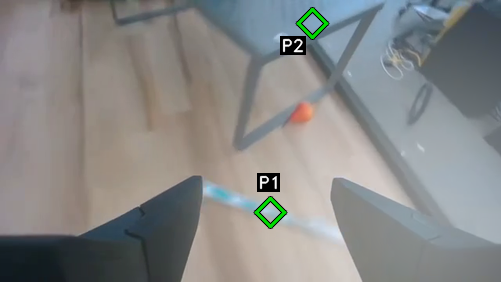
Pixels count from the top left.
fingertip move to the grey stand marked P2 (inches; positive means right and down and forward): [2.1, -3.1, 7.2]
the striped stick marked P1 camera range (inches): 11.4
